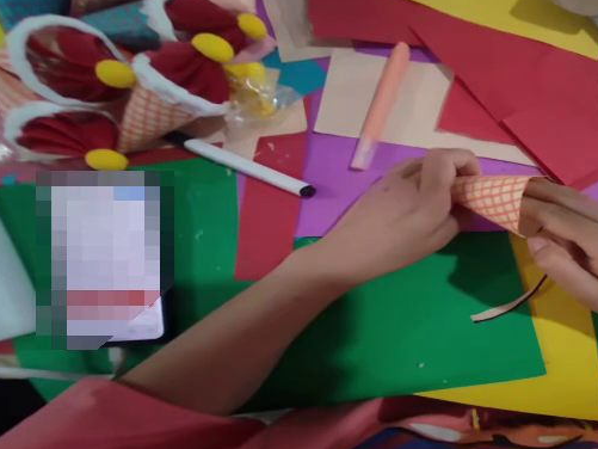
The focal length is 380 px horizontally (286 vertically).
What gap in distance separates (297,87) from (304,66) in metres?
0.022

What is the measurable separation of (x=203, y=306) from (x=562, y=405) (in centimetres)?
28.7

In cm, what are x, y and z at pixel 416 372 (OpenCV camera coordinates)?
(7.8, 14.5, 26.8)

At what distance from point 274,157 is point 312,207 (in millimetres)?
57

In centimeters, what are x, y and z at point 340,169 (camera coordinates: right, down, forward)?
(2.9, -5.4, 29.8)

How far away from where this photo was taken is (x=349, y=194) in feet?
0.964

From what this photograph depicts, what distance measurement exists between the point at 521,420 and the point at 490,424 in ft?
0.094

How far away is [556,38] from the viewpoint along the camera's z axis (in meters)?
0.235

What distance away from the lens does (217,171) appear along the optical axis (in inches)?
13.46

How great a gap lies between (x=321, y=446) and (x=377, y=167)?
0.786ft

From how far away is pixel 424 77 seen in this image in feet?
0.907

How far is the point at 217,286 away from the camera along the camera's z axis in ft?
1.095

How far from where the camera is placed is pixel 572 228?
153 mm

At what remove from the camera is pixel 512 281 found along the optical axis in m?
0.237

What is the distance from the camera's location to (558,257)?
15.5 centimetres

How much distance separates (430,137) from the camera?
270mm

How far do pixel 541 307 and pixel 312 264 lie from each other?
0.528 ft

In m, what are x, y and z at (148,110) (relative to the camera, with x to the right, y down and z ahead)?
(-0.083, -0.093, 0.308)
